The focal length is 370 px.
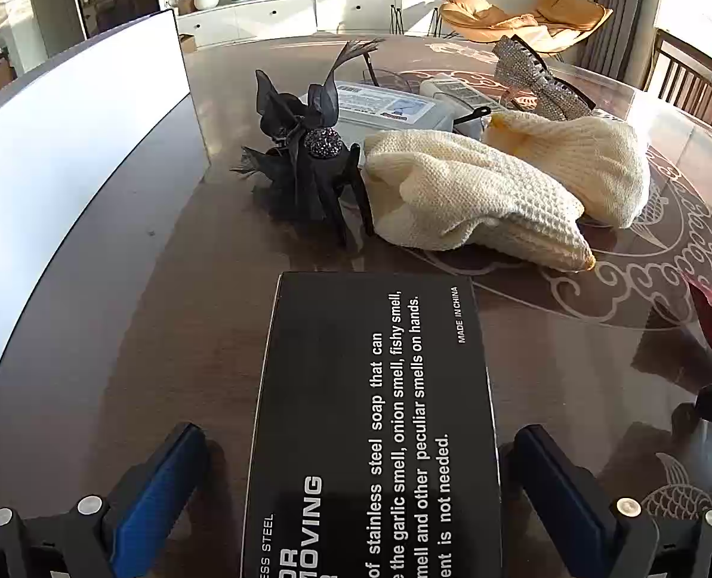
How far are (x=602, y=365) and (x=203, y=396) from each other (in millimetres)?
154

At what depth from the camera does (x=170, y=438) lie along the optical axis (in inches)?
3.47

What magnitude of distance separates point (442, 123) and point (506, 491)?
17.3 centimetres

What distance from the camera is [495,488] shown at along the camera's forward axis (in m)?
0.074

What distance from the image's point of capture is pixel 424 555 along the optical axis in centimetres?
6.4

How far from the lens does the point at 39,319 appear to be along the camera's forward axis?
0.458 feet

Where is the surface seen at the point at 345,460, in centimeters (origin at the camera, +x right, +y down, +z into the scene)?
(-0.3, 4.0, 8.0)

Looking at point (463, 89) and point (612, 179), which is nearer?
point (612, 179)

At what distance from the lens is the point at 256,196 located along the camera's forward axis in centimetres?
18.6

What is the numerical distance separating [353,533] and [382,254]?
0.113 metres

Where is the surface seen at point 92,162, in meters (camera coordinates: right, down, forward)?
(-0.185, -0.095, 0.201)

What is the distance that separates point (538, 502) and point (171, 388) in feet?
0.417

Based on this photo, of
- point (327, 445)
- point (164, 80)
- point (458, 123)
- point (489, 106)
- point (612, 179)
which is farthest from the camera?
point (164, 80)

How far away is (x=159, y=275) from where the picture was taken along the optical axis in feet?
0.503

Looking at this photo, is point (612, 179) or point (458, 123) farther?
point (458, 123)

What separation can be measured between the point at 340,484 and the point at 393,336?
0.142ft

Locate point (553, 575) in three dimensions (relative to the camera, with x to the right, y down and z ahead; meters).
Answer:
(0.062, 0.087, 0.075)

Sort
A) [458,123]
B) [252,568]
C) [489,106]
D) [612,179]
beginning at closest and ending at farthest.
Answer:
[252,568] → [612,179] → [458,123] → [489,106]

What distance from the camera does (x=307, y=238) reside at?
16.4 centimetres

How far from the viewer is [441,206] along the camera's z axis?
0.120 m

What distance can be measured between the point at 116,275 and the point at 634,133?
279mm

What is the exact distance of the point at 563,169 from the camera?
0.523 ft

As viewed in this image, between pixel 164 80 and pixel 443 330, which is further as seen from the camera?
pixel 164 80
